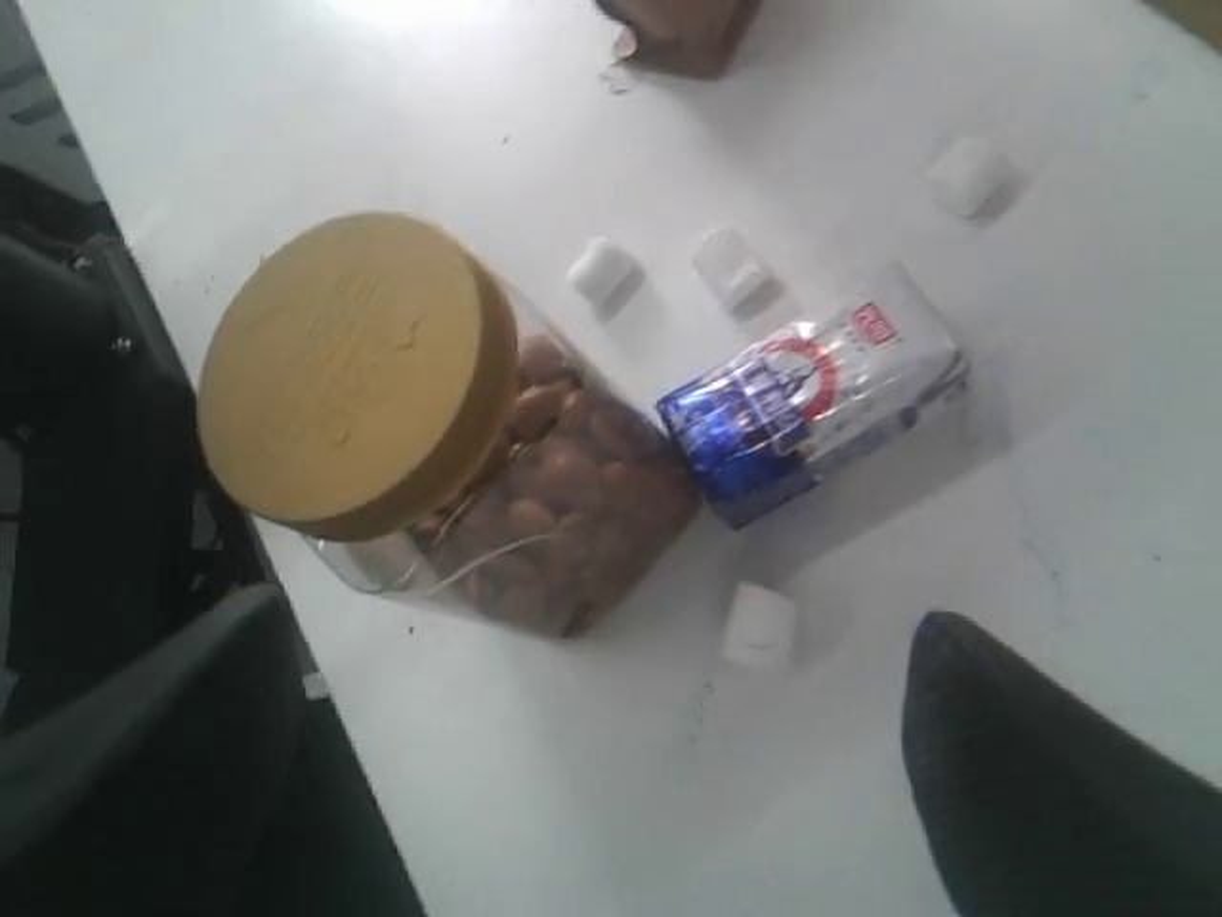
What's the distance from my viewpoint to the marshmallow at (760, 625)?
(A) 72.1 cm (B) 157.4 cm (C) 33.0 cm
Answer:
C
I'd like to know the width of the marshmallow at (760, 625).
(A) 2.5 cm (B) 4.1 cm
Answer:
A
Camera distance of the jar at (382, 384)?
(A) 24.5 cm (B) 47.4 cm
Answer:
A
